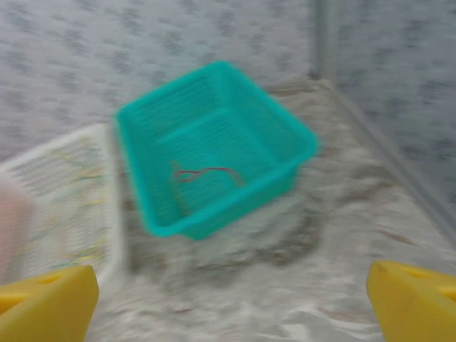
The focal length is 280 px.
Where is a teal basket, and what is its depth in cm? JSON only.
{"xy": [212, 149], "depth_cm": 57.2}
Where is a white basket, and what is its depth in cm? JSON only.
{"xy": [60, 213], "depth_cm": 55.3}
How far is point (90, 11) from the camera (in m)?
0.499
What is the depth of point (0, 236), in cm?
47.1
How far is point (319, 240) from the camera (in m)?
0.401
